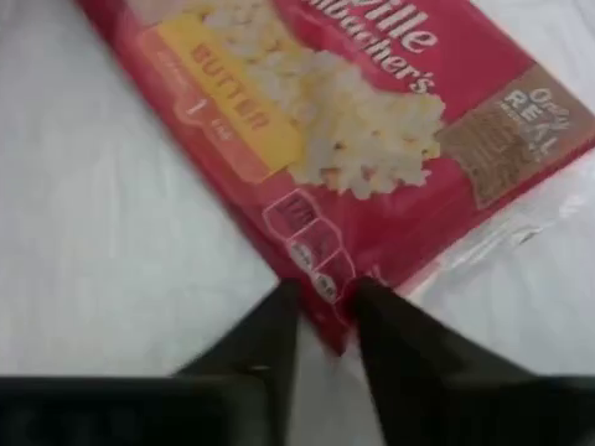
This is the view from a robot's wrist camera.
- range pixel x=335, y=187 to pixel x=495, y=60 (millimeters): 66
- closer: pixel x=83, y=420 or pixel x=259, y=161: pixel x=83, y=420
- pixel x=570, y=281 to pixel x=83, y=420 straight line (millimeters): 116
- pixel x=81, y=306 depth (from camera) (millimeters): 91
- pixel x=570, y=281 distance to camera (millimeters): 107
- depth to pixel x=495, y=60 (millimeters): 123
- dist pixel x=81, y=306 to pixel x=259, y=161 (millimeters): 56
- measured depth of pixel x=335, y=187 (millimeters): 107
